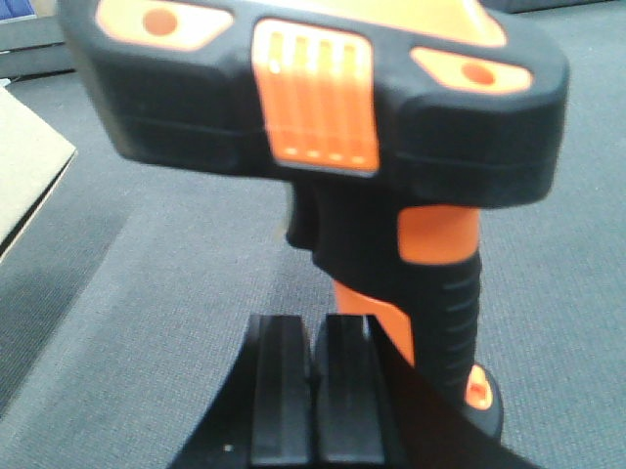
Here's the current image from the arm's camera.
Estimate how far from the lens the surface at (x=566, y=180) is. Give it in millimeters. Estimated at 338 mm.
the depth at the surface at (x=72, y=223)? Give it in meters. Approximately 0.380 m.
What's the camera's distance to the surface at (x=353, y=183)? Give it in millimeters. Somewhere near 123 mm.
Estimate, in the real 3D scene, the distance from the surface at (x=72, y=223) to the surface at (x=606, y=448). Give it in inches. Looks like 14.5 in.
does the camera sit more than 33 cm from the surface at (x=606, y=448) no
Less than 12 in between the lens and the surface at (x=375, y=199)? yes
